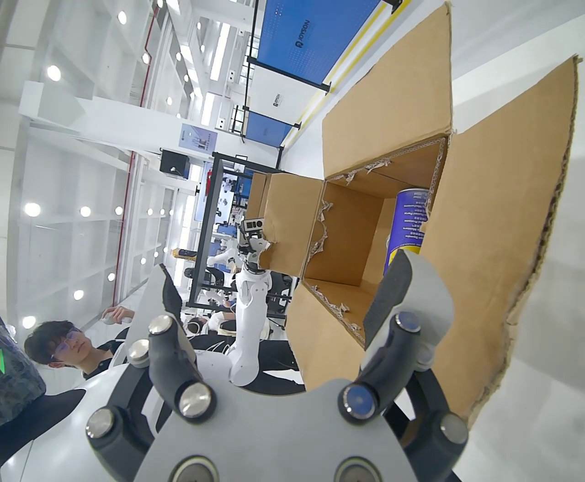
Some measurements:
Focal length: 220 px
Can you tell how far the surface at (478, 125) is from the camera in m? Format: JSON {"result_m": 0.187}
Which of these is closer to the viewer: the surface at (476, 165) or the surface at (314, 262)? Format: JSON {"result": "surface at (476, 165)"}
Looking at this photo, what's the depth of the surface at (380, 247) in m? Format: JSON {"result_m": 0.517}
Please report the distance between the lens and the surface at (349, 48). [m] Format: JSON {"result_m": 2.281}
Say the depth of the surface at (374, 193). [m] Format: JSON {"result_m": 0.509}
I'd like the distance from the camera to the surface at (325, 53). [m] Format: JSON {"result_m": 2.356}
